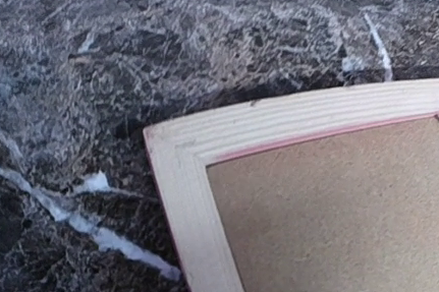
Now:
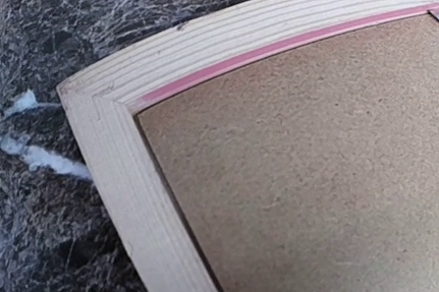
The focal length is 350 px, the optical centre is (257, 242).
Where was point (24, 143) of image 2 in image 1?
[95, 224]
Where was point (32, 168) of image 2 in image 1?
[101, 249]
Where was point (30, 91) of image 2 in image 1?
[101, 173]
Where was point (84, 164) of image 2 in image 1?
[153, 253]
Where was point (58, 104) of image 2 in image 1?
[130, 192]
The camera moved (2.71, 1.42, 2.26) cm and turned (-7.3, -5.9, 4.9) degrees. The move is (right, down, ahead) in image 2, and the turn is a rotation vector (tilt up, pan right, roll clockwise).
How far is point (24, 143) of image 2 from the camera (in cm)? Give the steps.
Same point in image 1: (95, 224)
Lens distortion: too large to triangulate
Depth by eye ≈ 8.6 cm
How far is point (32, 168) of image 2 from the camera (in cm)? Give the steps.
Same point in image 1: (101, 249)
Lens distortion: too large to triangulate
Depth by eye ≈ 8.7 cm
